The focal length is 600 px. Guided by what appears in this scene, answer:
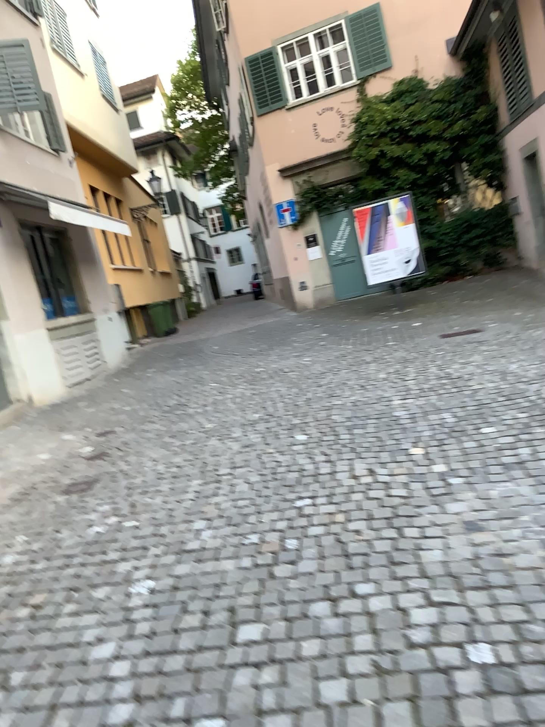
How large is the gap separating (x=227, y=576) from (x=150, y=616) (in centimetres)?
37

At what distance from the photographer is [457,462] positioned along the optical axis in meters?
3.52

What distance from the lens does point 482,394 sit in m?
4.70

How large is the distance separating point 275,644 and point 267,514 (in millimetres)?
1129

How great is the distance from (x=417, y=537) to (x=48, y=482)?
2.86m

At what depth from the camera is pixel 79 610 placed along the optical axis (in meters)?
2.66

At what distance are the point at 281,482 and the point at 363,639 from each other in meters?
1.63

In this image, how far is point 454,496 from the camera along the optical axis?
10.1 feet

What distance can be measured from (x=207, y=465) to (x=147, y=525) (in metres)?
0.92

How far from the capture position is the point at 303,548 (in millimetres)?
2826

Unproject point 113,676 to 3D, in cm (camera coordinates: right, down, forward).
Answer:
(-57, 115, 217)

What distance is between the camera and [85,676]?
2193mm

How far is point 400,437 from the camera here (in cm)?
412

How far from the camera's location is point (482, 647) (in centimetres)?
196

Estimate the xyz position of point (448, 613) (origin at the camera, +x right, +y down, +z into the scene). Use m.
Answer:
(0.63, 0.92, 2.16)

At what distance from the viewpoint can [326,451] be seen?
4113 millimetres

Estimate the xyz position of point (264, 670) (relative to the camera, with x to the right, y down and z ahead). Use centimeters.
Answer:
(-2, 107, 204)
